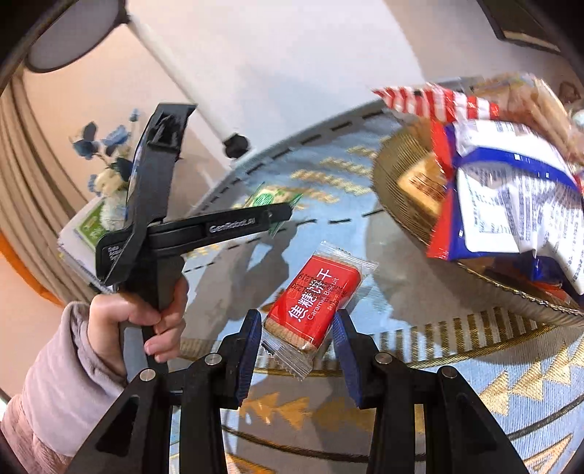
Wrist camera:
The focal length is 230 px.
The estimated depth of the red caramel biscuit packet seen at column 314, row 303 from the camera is 0.12 m.
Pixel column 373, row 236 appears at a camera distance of 0.22 m.
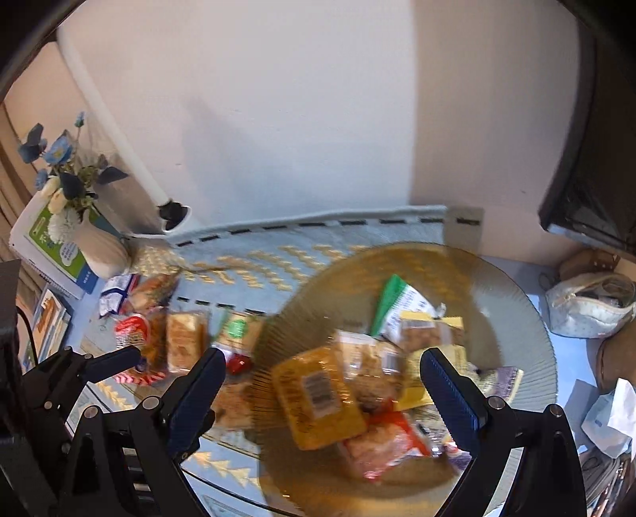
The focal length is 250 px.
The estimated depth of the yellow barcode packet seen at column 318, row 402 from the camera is 0.17 m.
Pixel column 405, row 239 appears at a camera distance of 0.24 m.
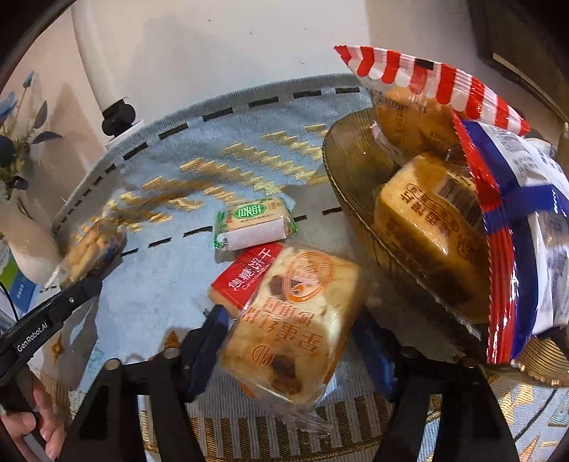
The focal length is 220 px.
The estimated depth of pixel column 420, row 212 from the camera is 0.07 m.
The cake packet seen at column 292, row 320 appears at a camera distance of 0.09 m.
